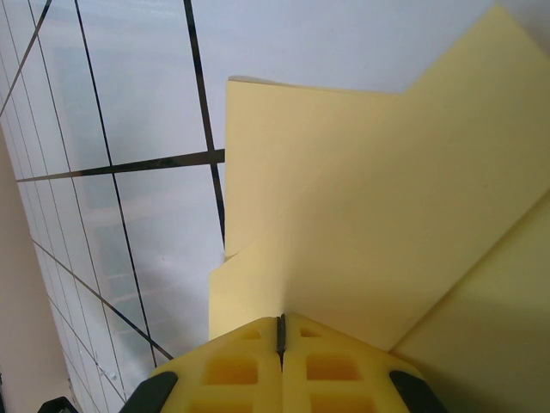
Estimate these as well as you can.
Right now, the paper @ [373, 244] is 0.04 m from the gripper tips.
